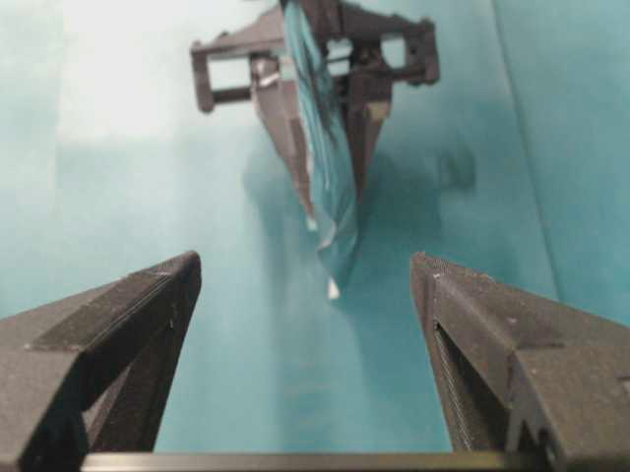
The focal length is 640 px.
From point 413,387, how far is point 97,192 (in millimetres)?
245

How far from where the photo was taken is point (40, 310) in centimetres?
10.9

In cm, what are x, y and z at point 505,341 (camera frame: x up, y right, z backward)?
(-1.4, 2.9, -9.4)

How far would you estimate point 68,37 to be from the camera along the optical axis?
0.475m

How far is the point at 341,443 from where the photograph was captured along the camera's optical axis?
0.378 meters

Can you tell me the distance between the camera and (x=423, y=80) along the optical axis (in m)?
0.382

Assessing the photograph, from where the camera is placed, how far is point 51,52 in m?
0.471

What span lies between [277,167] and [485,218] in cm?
14.4

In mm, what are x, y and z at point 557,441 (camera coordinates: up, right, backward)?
(-24, 30, -78)

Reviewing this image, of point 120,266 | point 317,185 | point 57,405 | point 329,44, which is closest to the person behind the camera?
point 57,405

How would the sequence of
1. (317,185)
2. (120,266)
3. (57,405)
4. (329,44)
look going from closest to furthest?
(57,405), (317,185), (329,44), (120,266)

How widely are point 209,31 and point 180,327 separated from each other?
0.379 meters

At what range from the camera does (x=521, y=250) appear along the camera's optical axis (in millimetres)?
416

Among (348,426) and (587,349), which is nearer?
(587,349)

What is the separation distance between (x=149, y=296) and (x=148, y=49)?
393 millimetres

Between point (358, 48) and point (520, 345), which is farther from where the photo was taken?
point (358, 48)

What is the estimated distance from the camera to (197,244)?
0.421 meters

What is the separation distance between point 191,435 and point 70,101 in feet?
0.820

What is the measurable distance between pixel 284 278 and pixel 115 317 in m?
0.306

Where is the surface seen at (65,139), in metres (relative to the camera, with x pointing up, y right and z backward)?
(0.074, -0.172, -0.447)

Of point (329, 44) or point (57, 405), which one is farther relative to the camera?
point (329, 44)

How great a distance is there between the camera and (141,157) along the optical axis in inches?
17.38

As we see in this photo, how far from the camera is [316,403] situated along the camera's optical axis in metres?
0.386
